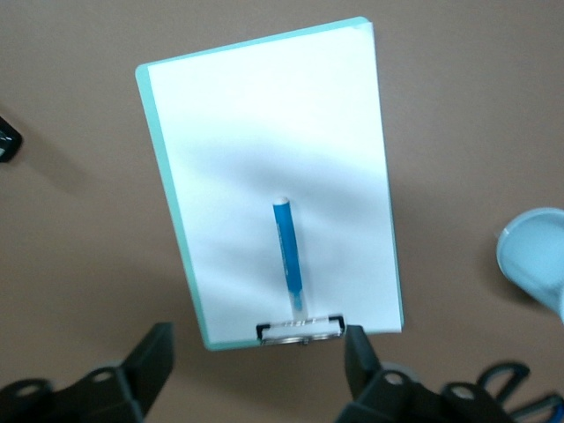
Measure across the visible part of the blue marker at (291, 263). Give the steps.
Real span: about 13.4 cm
Endpoints: (280, 198), (301, 319)
Span in the image = sqrt((301 - 280)^2 + (319 - 198)^2) = 123 px
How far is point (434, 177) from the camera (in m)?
0.33
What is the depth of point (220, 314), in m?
0.38
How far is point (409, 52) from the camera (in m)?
0.30
